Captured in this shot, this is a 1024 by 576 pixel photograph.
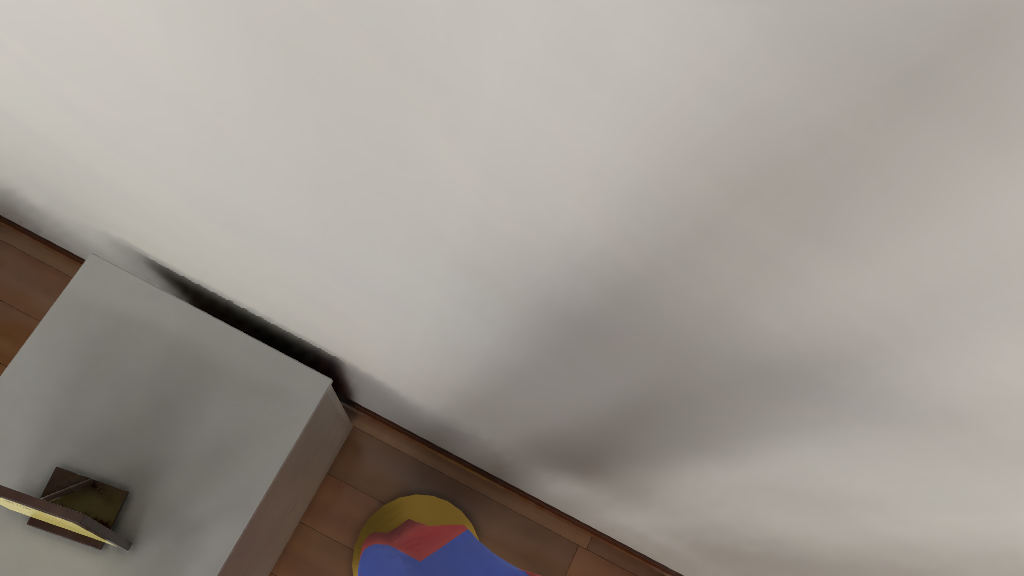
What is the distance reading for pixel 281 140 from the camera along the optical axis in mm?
600

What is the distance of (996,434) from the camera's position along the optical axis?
0.473 metres

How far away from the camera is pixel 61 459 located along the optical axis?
134.1cm

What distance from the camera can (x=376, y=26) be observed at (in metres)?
0.394

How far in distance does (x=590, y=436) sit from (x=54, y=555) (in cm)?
93.3

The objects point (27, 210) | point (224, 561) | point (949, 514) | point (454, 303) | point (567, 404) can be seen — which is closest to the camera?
point (949, 514)

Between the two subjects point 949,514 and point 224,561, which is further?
point 224,561

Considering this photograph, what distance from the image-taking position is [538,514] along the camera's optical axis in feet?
7.089

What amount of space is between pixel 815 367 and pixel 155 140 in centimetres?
63.1

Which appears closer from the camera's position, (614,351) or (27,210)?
(614,351)

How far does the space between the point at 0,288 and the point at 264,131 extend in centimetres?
195.4

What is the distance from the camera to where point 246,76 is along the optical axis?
0.524 m

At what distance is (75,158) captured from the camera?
1.010 meters

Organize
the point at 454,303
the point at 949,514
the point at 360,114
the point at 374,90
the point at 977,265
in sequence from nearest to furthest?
1. the point at 977,265
2. the point at 374,90
3. the point at 360,114
4. the point at 949,514
5. the point at 454,303

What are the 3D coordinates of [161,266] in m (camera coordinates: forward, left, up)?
(1.520, 0.680, 0.042)

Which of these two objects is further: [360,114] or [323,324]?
[323,324]

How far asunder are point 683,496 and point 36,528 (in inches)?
41.67

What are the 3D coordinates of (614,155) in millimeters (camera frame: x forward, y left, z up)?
(396, -52, 67)

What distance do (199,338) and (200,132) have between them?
841mm

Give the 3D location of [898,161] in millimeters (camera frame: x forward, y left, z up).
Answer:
(304, -150, 49)

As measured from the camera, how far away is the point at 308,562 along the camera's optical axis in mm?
2048

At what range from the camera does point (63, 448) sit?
134.6 cm

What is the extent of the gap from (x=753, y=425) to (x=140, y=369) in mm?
1132
